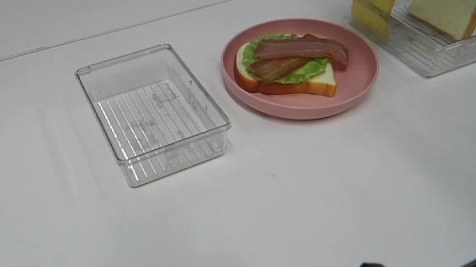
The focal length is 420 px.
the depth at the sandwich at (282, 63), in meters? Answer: 0.553 m
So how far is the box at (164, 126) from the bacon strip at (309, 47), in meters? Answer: 0.224 m
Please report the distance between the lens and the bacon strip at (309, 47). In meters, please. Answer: 0.567 m
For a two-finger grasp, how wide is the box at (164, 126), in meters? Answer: 0.135 m
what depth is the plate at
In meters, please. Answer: 0.570 m
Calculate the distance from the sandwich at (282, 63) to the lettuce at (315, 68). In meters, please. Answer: 0.043 m
